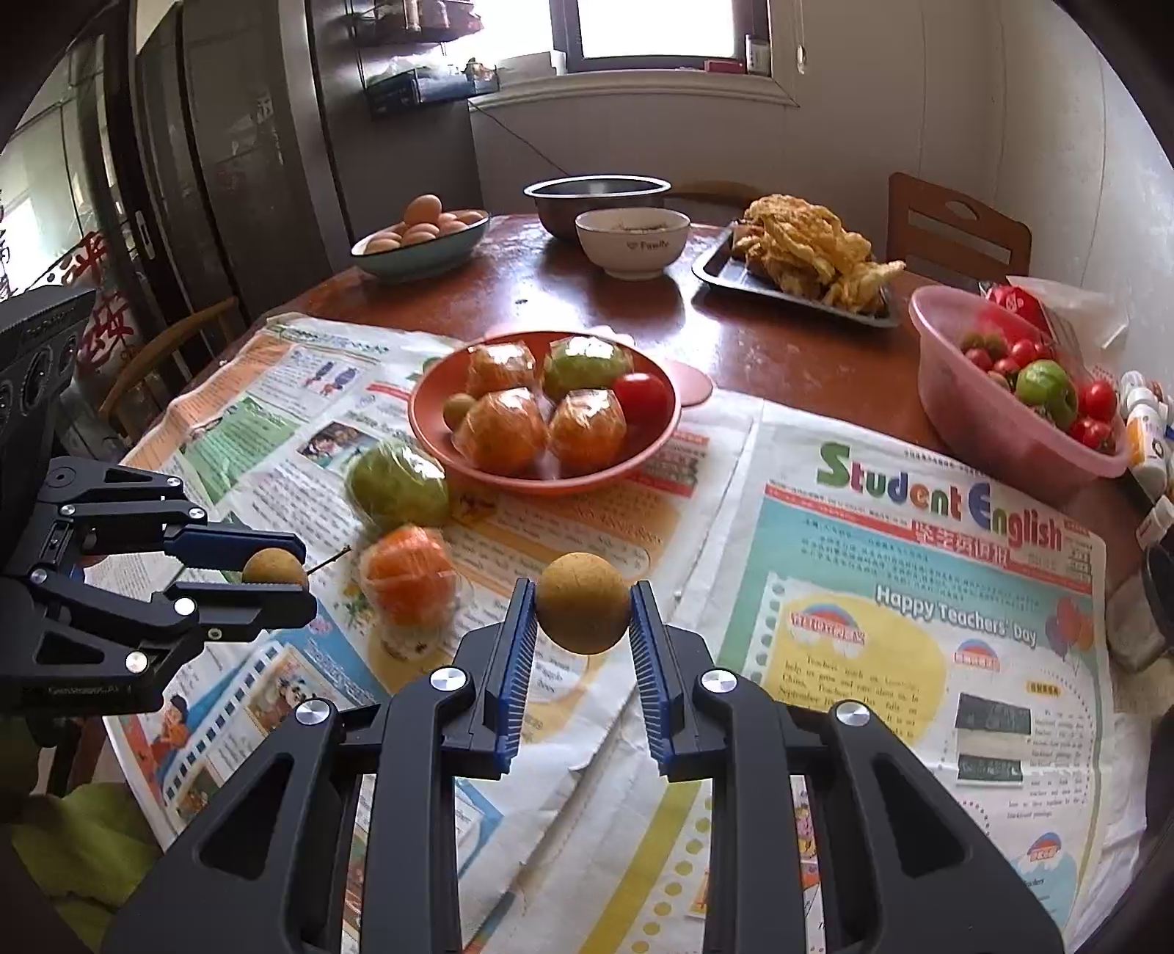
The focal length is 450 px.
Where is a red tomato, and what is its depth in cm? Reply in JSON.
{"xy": [646, 402], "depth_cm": 22.5}
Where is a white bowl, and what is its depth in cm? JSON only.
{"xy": [629, 243], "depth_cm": 36.1}
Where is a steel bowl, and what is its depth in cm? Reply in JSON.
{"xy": [560, 200], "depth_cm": 44.4}
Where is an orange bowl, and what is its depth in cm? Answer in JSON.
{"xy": [442, 382], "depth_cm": 26.6}
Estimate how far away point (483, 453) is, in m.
0.209
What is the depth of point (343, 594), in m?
0.188
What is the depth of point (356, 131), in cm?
64.5
